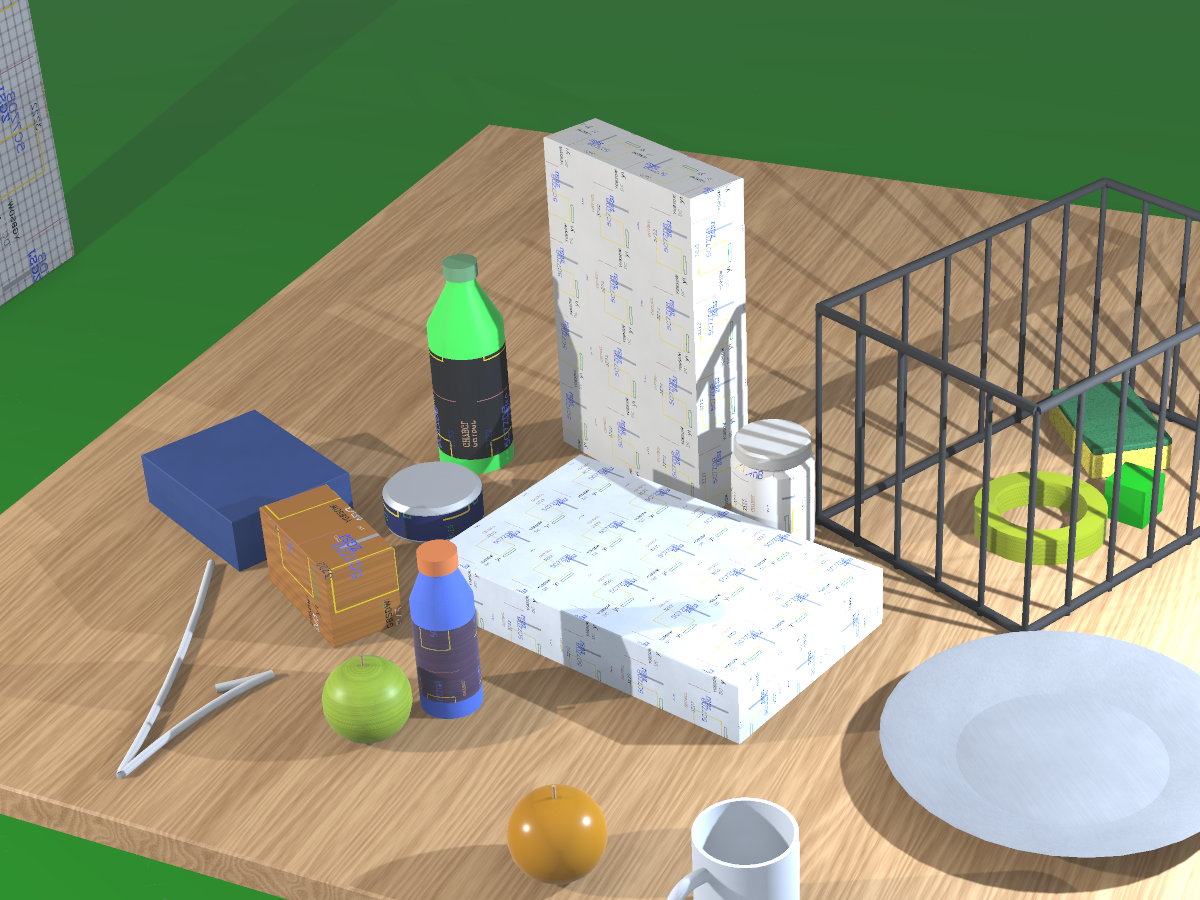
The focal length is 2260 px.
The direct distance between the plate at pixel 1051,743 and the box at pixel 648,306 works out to 0.50 m.
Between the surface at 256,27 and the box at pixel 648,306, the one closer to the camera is the box at pixel 648,306.
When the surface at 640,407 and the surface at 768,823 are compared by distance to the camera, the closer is the surface at 768,823.
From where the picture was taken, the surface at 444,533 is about 1.91 m away.
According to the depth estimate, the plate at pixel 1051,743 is 1.64 m from the camera.
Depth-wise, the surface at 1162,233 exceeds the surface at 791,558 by 0.59 m.
